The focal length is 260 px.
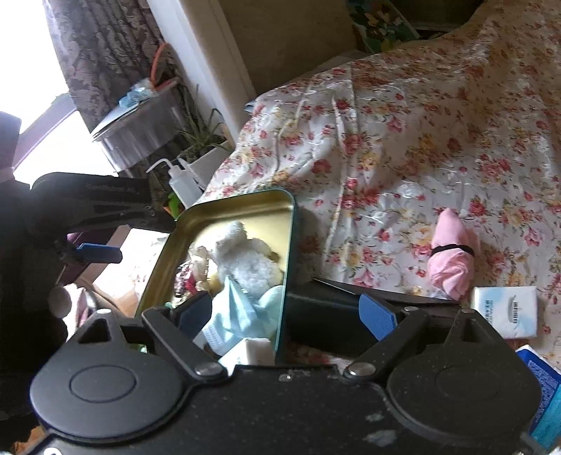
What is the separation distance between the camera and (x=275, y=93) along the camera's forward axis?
1.295 feet

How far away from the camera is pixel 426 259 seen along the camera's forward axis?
254 millimetres

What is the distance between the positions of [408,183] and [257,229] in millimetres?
213

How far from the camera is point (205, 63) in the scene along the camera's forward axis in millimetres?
404

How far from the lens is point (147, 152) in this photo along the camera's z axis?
0.670m

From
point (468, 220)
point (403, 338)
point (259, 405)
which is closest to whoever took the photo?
point (259, 405)

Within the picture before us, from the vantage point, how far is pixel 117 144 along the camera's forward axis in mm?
626

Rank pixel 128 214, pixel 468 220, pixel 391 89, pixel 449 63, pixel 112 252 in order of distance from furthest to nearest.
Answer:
pixel 449 63 → pixel 391 89 → pixel 468 220 → pixel 112 252 → pixel 128 214

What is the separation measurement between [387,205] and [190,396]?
1.005ft

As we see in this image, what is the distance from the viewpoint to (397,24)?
1.876 ft

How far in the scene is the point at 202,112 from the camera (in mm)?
702

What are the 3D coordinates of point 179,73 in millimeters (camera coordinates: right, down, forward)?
(-365, -530, 713)

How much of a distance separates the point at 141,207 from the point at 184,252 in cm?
25.4

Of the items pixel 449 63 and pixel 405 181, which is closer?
pixel 405 181

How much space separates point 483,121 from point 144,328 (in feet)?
1.666

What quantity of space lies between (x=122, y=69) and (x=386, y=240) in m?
1.033

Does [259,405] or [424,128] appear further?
[424,128]

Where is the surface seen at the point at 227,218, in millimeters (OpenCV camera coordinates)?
(-94, -19, 399)

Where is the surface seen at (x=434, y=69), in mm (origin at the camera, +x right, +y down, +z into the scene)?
(283, -312, 376)

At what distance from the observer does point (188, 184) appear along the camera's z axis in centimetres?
63.6

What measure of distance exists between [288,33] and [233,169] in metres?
0.332

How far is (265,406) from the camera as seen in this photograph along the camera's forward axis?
4.5 cm

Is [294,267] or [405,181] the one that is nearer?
[294,267]
